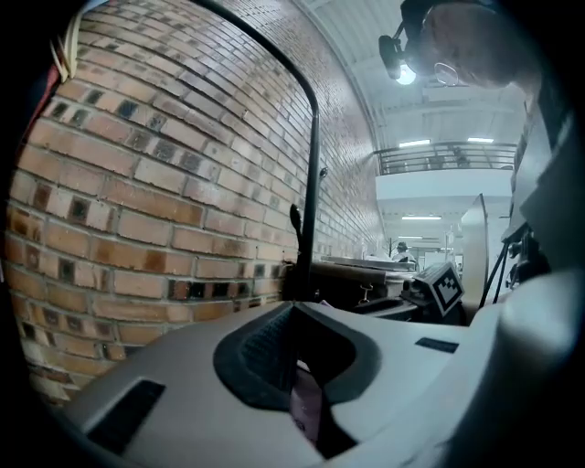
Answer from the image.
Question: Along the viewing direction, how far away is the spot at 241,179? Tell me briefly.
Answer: Approximately 0.390 meters.

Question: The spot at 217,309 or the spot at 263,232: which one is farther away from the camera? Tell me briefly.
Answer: That would be the spot at 263,232.

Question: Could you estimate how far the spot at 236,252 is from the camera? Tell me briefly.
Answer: I'd say 0.385 meters.

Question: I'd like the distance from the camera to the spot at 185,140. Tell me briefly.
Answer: About 0.253 meters from the camera.

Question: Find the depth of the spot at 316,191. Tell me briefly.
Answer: 0.266 meters.

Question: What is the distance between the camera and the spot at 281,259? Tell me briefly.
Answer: Roughly 0.530 meters.

